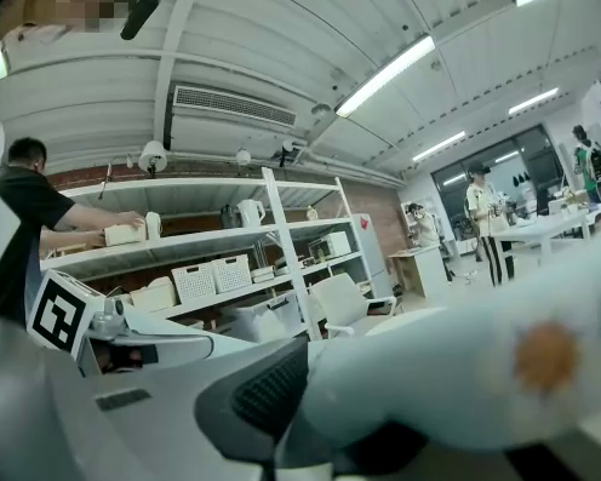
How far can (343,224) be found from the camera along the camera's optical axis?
2.235 m

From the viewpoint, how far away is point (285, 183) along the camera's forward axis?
173.1 centimetres

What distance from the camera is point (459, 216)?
388.1 cm

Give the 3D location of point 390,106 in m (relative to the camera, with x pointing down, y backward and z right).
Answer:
(-2.029, -2.181, 1.293)

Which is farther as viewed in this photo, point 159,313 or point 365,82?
point 365,82

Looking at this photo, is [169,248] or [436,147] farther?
[436,147]

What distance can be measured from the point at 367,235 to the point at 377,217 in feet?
5.961

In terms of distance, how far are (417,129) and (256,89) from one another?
2.999m

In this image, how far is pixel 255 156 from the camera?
7.397 ft

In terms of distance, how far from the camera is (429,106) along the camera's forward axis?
2180 millimetres

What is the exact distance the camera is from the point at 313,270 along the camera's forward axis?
1605mm

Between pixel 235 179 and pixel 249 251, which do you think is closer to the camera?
pixel 235 179

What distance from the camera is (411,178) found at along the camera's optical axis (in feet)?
15.081

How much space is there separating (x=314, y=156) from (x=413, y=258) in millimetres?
2163

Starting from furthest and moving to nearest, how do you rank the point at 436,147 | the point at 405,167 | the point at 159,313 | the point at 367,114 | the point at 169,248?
1. the point at 405,167
2. the point at 436,147
3. the point at 367,114
4. the point at 169,248
5. the point at 159,313

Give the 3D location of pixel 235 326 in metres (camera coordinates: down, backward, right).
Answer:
(0.604, -1.191, -0.468)

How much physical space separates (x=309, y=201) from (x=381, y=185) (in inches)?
118.87

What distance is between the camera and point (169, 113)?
131.8cm

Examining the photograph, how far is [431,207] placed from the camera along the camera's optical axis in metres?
4.246

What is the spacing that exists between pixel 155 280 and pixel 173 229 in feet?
2.507

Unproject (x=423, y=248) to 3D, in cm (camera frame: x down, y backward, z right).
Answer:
(12.6, -261.2, 202.2)

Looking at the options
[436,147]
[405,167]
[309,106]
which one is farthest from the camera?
[405,167]

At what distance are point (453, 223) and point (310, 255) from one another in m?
4.508
